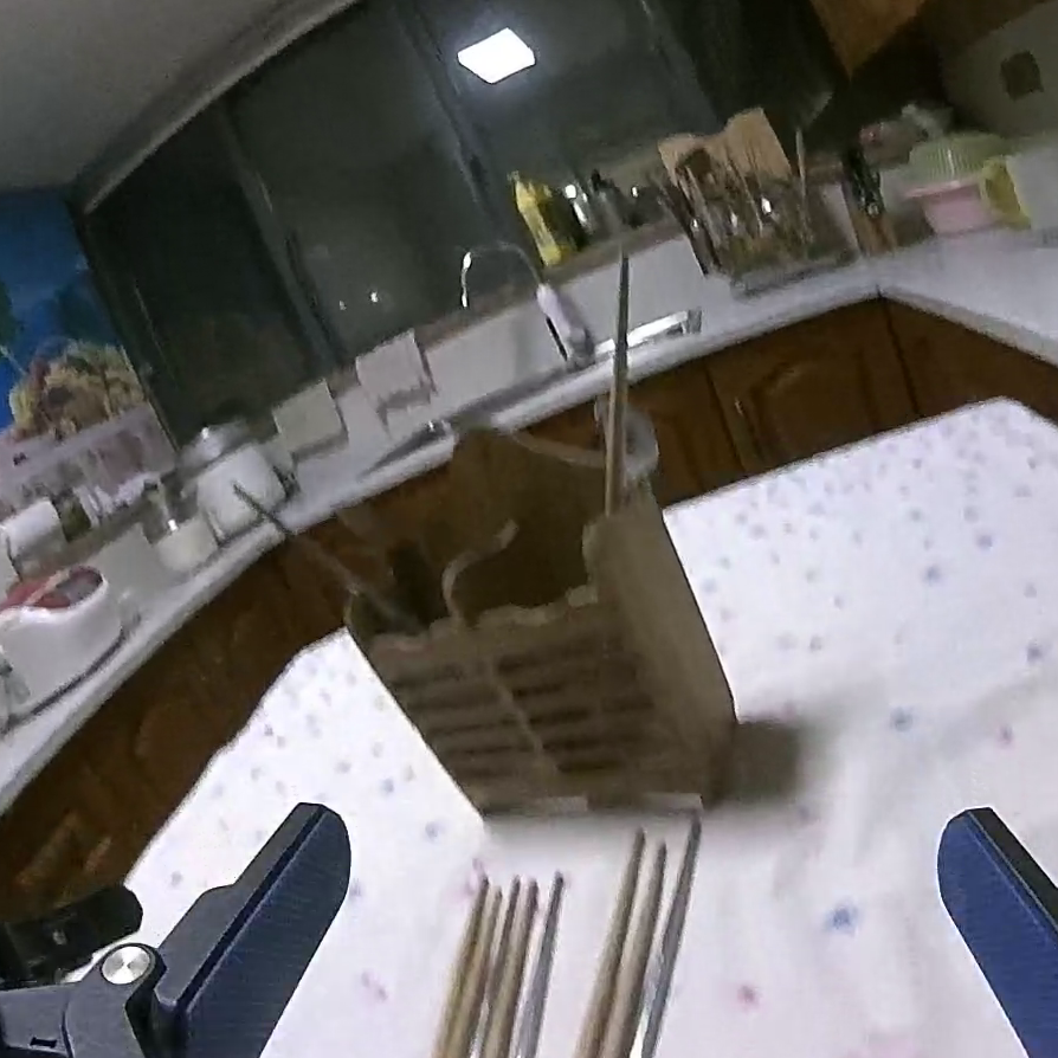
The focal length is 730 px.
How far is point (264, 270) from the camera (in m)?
1.825
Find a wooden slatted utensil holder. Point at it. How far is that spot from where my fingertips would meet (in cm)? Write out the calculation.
Where the fingertips would meet: pixel (643, 800), depth ≈ 12.9 cm
Wooden slatted utensil holder: pixel (567, 673), depth ≈ 28.4 cm
Ahead = object depth - fingertip depth = 28.4 - 12.9 = 15.5 cm
Right of the fingertips ≈ -2.9 cm
Down from the fingertips ≈ -0.8 cm
Distance = sqrt(ahead^2 + right^2 + down^2) = sqrt(15.5^2 + (-2.9)^2 + (-0.8)^2) = 15.8 cm
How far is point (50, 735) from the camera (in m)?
0.803
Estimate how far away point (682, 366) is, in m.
1.214
